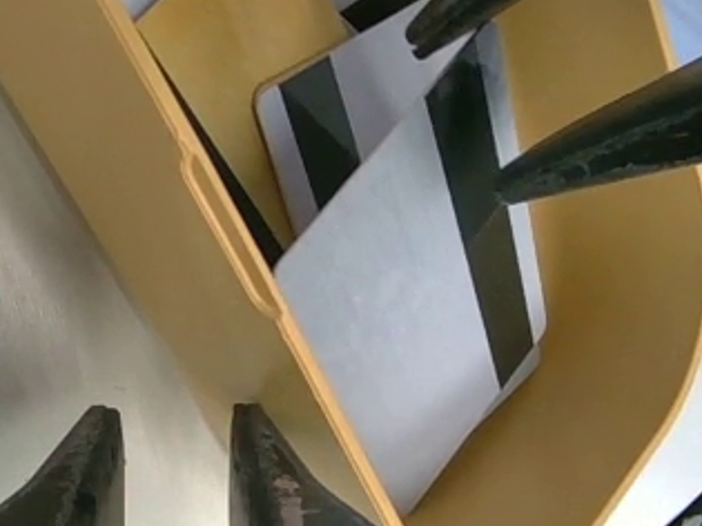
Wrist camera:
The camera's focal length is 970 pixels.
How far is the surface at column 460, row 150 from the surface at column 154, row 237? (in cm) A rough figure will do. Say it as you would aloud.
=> Six centimetres
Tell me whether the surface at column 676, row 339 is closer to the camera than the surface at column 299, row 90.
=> No
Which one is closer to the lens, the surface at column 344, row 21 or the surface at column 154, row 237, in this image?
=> The surface at column 154, row 237
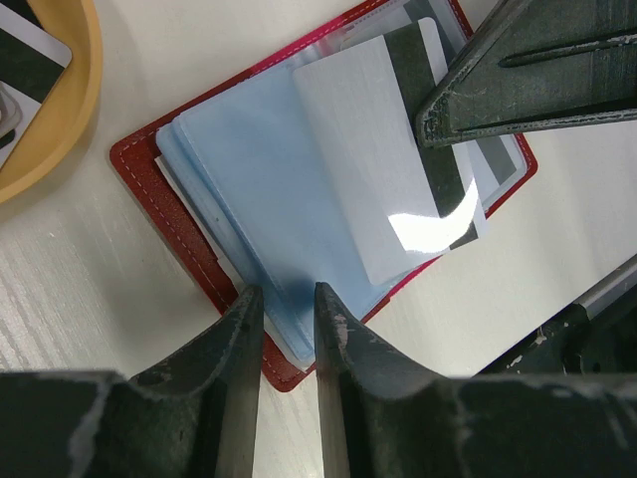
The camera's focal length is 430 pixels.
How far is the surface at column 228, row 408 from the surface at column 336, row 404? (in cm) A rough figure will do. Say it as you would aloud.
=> Two centimetres
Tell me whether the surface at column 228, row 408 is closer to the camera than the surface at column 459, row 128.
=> Yes
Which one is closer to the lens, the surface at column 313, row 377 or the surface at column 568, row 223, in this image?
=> The surface at column 313, row 377
